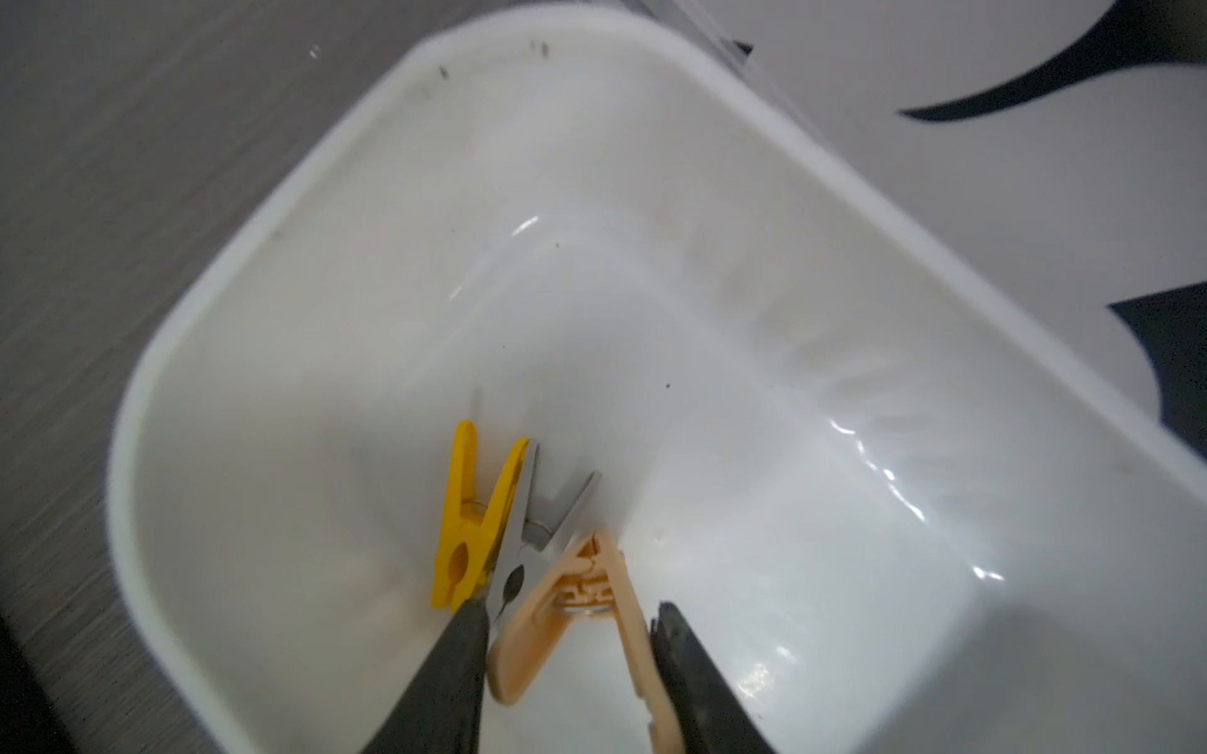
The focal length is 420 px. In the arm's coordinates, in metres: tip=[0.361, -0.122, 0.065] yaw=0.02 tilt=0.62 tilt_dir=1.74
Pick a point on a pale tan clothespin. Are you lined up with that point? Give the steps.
Pale tan clothespin: at (562, 588)
Going straight down, the gripper lands at: (594, 583)
Offset right in the picture ≈ -0.009 m
Offset up in the picture ≈ -0.001 m
Picture right, in the arm's axes = (cos(yaw), sin(yaw)) = (cos(0.02), sin(0.02)) = (1.000, 0.020)
Picture up, in the arm's axes = (-sin(yaw), cos(yaw)) = (-0.020, 1.000)
Move = offset right × picture right + offset up × picture up = -0.009 × (1.000, 0.020) + (-0.001) × (-0.020, 1.000) = (-0.009, -0.001) m
Goal = tip + move = (0.361, -0.122) + (-0.009, -0.001) = (0.352, -0.123) m
Distance to move = √((-0.009)² + (-0.001)²) = 0.009 m
Lined up (within 0.02 m)? 0.009 < 0.02, so yes
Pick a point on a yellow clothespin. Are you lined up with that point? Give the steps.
Yellow clothespin: at (473, 522)
Going straight down, the gripper lands at: (594, 583)
Offset right in the picture ≈ -0.040 m
Offset up in the picture ≈ 0.014 m
Picture right, in the arm's axes = (cos(yaw), sin(yaw)) = (cos(0.02), sin(0.02)) = (1.000, 0.020)
Picture up, in the arm's axes = (-sin(yaw), cos(yaw)) = (-0.020, 1.000)
Move = offset right × picture right + offset up × picture up = -0.040 × (1.000, 0.020) + 0.014 × (-0.020, 1.000) = (-0.040, 0.013) m
Goal = tip + move = (0.361, -0.122) + (-0.040, 0.013) = (0.321, -0.109) m
Distance to move = √((-0.040)² + 0.013²) = 0.042 m
Lined up (within 0.02 m)? 0.042 ≥ 0.02, so no
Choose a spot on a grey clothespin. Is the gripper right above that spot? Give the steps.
Grey clothespin: at (515, 567)
Going straight down, the gripper lands at: (594, 583)
Offset right in the picture ≈ -0.026 m
Offset up in the picture ≈ 0.002 m
Picture right, in the arm's axes = (cos(yaw), sin(yaw)) = (cos(0.02), sin(0.02)) = (1.000, 0.020)
Picture up, in the arm's axes = (-sin(yaw), cos(yaw)) = (-0.020, 1.000)
Move = offset right × picture right + offset up × picture up = -0.026 × (1.000, 0.020) + 0.002 × (-0.020, 1.000) = (-0.026, 0.001) m
Goal = tip + move = (0.361, -0.122) + (-0.026, 0.001) = (0.335, -0.121) m
Distance to move = √((-0.026)² + 0.001²) = 0.026 m
Lined up (within 0.02 m)? 0.026 ≥ 0.02, so no
